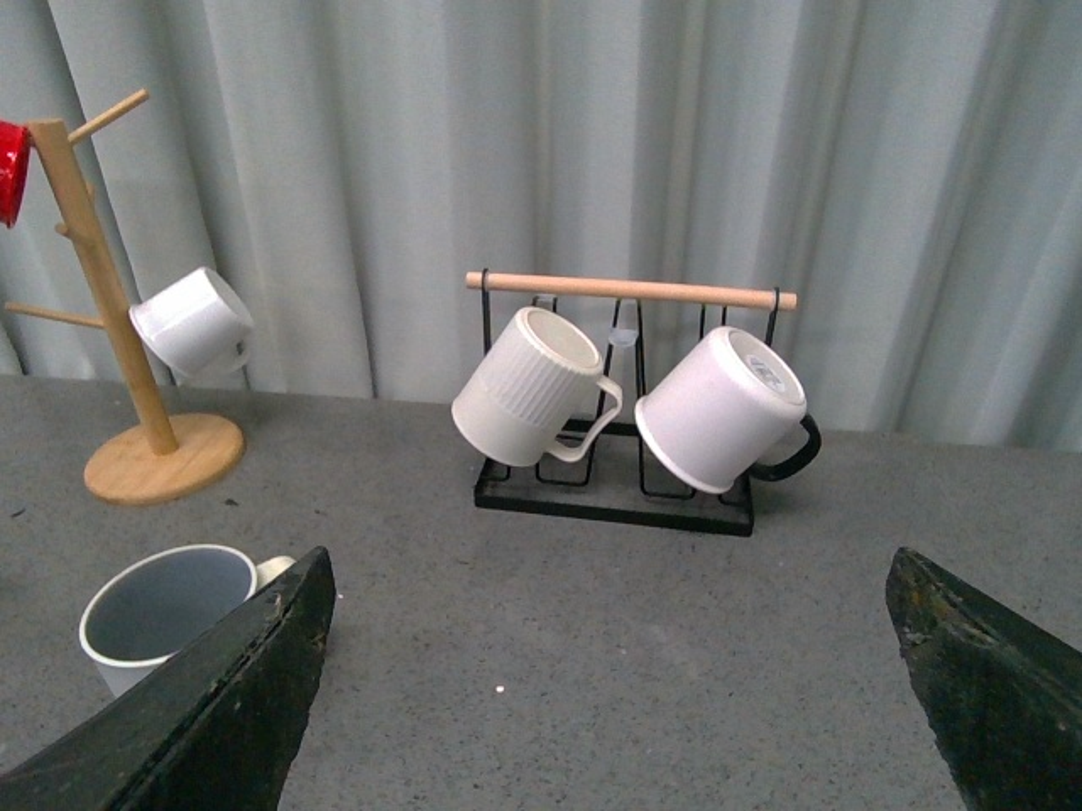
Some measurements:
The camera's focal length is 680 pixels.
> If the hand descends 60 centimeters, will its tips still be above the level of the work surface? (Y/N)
N
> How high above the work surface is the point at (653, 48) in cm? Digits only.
33.3
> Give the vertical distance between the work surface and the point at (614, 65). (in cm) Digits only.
32.1
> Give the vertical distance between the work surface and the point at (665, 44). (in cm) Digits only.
33.6
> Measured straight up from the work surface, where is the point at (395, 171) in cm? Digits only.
23.6
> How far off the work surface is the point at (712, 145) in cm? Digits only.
25.7
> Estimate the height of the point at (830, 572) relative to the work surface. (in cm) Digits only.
0.0
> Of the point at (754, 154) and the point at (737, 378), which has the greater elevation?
point at (754, 154)
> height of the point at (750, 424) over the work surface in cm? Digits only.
11.9
